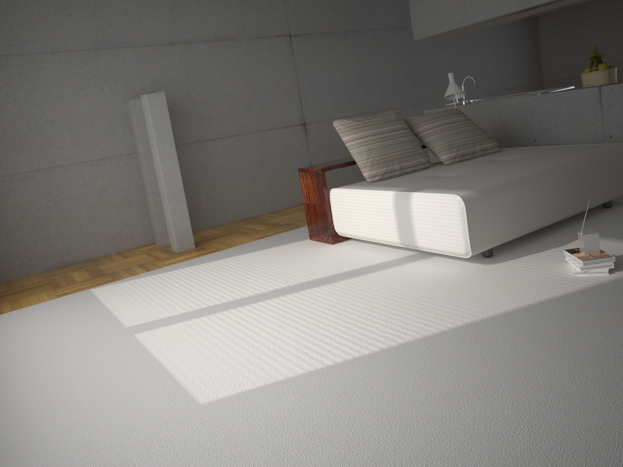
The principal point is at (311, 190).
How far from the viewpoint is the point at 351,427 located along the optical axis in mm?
2065

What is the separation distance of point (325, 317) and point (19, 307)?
2.88 meters

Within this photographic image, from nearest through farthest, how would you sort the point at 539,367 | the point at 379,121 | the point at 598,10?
the point at 539,367, the point at 379,121, the point at 598,10

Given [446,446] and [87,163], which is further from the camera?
[87,163]

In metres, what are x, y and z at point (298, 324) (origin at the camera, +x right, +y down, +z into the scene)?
(-0.08, 0.79, 3.18)

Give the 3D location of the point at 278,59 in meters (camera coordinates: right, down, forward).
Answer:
(-0.45, -1.78, 7.28)

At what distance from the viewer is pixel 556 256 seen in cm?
363

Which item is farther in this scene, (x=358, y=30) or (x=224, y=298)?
(x=358, y=30)

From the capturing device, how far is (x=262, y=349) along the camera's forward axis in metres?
2.91

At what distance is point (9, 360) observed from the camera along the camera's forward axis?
335 centimetres

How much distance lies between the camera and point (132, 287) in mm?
4607

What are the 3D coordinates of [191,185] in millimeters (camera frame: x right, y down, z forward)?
(-1495, -59, 6690)

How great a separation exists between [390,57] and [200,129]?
332 cm

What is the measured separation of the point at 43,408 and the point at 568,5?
6.41 metres

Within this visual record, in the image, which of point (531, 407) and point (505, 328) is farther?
point (505, 328)

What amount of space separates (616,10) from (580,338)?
27.7ft

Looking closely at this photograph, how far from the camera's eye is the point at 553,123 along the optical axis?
5898 mm

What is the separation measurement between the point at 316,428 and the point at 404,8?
296 inches

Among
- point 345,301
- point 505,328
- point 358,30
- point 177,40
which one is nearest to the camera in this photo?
point 505,328

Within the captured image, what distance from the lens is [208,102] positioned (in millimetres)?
6777

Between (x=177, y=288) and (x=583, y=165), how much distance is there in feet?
11.1

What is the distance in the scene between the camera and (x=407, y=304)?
3211 mm

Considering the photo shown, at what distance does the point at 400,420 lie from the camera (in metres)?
2.06
